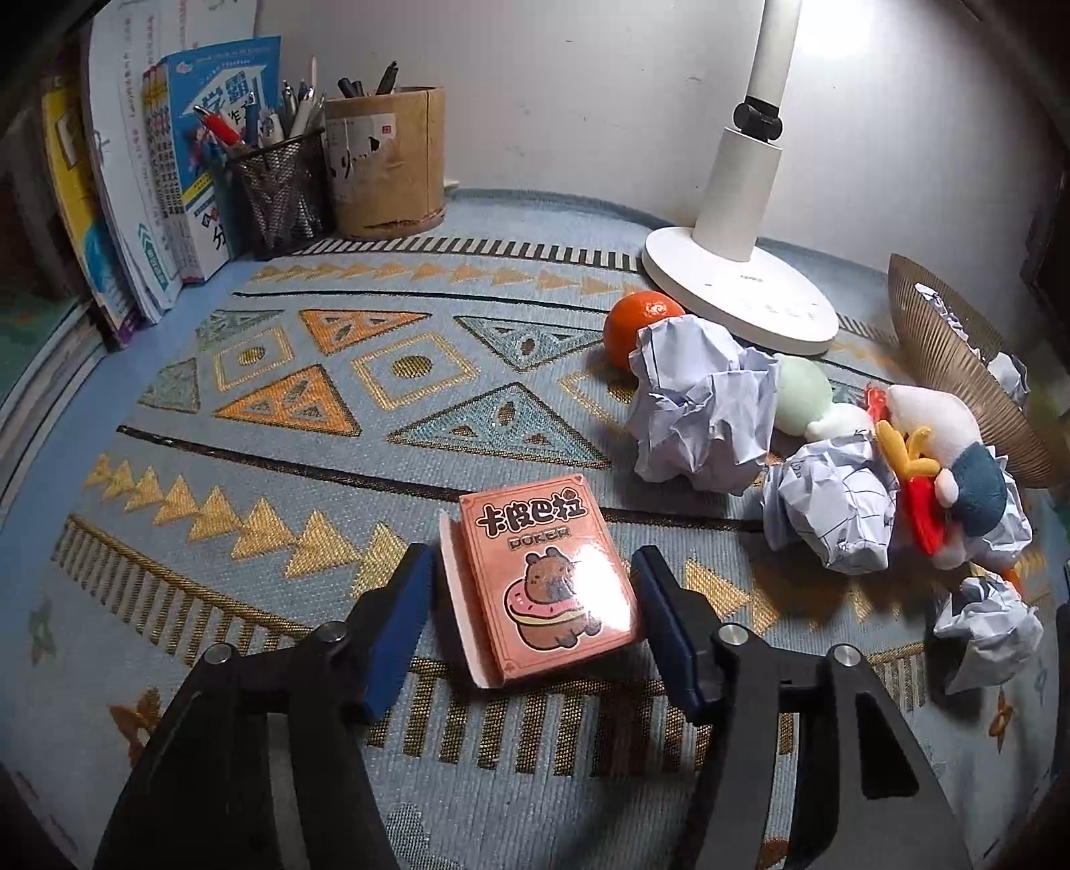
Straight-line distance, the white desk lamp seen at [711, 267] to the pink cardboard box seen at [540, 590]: 10 inches.
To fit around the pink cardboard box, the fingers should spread 2 inches.
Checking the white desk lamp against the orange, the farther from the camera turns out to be the white desk lamp.
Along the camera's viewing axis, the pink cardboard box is 4 inches out.
